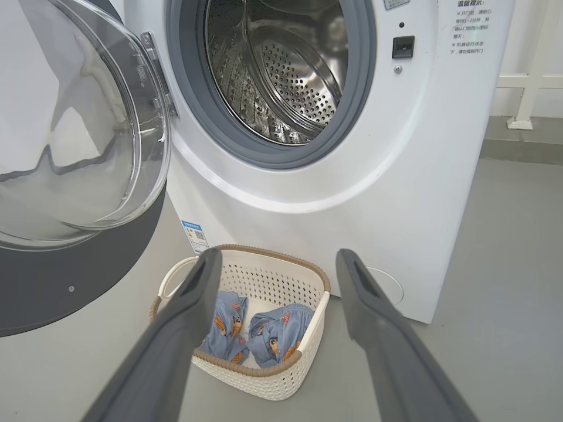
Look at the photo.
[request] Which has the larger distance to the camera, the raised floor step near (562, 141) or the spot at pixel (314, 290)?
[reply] The raised floor step near (562, 141) is more distant.
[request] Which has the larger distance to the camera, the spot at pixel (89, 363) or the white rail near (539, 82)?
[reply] The white rail near (539, 82) is more distant.
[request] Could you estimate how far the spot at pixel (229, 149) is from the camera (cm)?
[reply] That's 50.9 cm.
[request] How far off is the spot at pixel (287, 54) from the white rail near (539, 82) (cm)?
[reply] approx 75.3 cm
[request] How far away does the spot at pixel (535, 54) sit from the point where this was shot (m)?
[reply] Roughly 0.812 m from the viewpoint.
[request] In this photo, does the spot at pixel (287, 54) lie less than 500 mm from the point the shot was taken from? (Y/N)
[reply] N.
